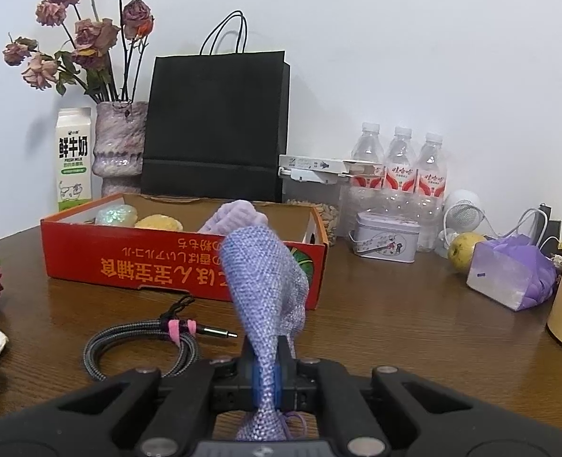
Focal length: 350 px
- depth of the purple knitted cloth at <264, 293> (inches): 5
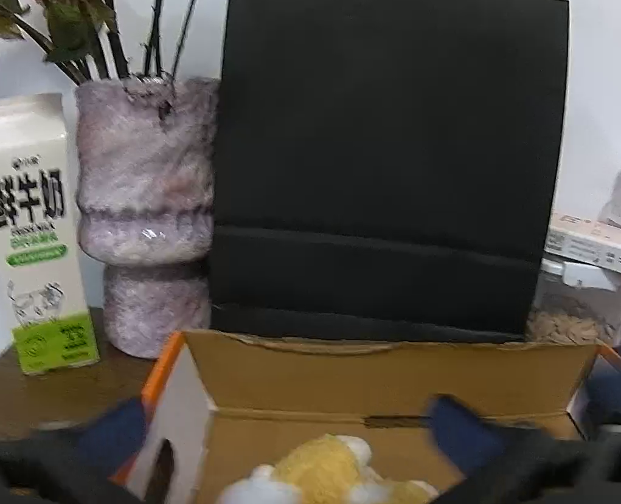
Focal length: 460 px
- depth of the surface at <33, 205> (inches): 12
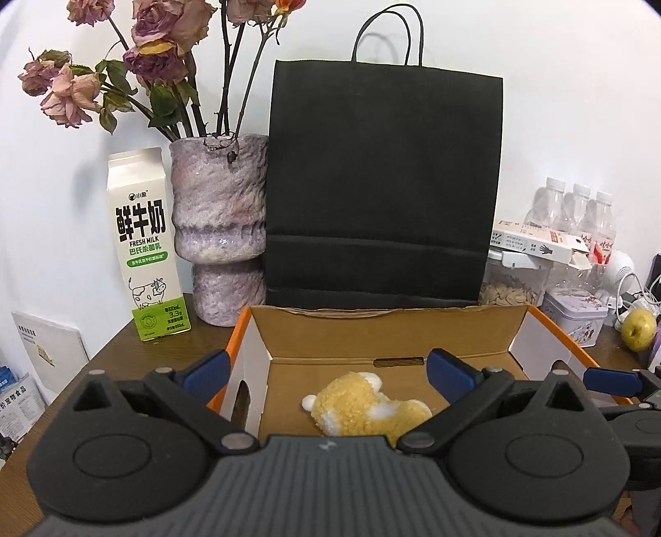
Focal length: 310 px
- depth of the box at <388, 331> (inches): 12
